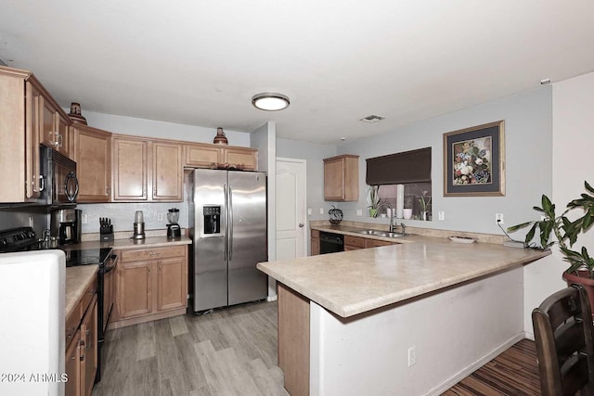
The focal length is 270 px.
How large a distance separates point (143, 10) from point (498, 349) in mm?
3702

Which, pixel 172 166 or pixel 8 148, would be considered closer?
pixel 8 148

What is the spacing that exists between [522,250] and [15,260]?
3.38 metres

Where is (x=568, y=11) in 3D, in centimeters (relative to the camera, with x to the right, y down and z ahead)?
(155, -107, 153)

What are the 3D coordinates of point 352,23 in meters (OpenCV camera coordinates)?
(0.34, -1.07, 1.64)

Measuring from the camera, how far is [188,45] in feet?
6.14

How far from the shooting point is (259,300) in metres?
3.70

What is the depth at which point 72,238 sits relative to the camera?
299 centimetres

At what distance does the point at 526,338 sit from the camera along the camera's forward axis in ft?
8.61

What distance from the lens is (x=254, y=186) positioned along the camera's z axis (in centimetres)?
359

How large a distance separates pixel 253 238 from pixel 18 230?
7.24ft

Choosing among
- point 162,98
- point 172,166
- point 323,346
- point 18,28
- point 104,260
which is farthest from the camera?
point 172,166

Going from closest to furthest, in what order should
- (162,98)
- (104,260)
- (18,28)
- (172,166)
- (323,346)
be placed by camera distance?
(323,346) → (18,28) → (104,260) → (162,98) → (172,166)

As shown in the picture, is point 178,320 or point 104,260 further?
point 178,320

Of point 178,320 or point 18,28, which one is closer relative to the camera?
point 18,28

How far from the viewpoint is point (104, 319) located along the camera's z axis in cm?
243

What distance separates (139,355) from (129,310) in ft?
2.32

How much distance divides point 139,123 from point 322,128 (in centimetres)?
253

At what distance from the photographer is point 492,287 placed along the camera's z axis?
2326 mm

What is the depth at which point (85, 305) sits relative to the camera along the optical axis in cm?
169

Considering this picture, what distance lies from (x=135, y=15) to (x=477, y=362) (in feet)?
11.4

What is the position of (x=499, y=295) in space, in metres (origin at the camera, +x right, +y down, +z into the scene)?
(1.83, 0.88, 2.40)

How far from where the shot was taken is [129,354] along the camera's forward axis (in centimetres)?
243
